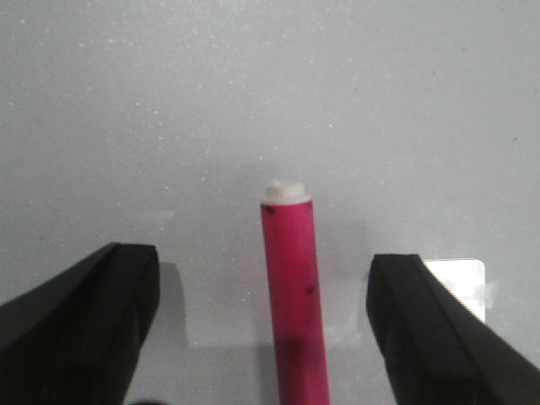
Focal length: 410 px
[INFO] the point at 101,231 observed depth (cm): 13.5
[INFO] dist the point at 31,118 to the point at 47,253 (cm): 4.4
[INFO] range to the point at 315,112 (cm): 13.5
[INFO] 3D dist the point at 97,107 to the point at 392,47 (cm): 9.7
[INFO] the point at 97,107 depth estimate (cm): 13.3
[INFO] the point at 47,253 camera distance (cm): 13.5
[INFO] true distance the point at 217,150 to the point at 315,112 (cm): 3.4
